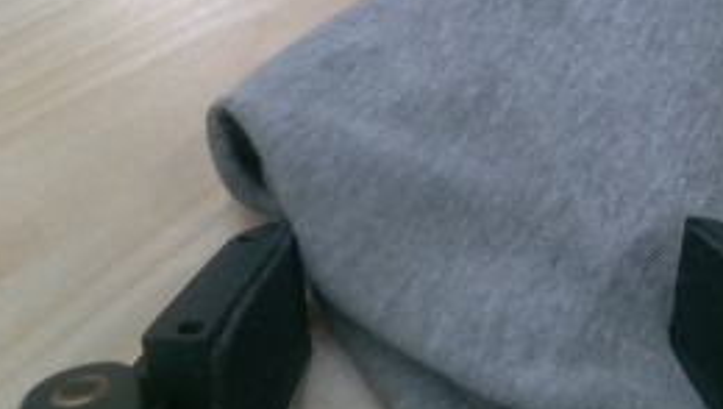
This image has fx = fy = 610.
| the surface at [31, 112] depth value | 14 centimeters |
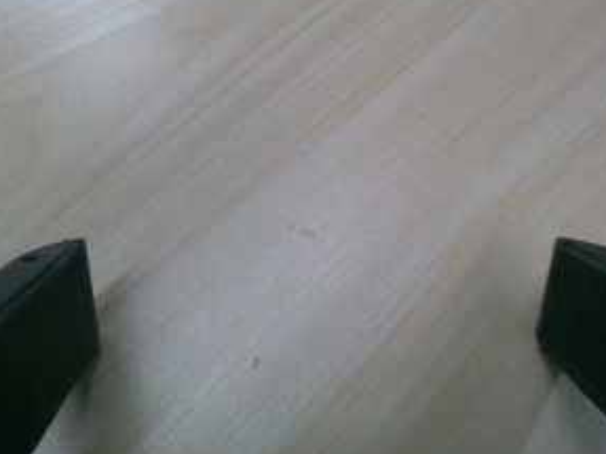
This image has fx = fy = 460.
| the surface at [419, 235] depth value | 11 centimeters |
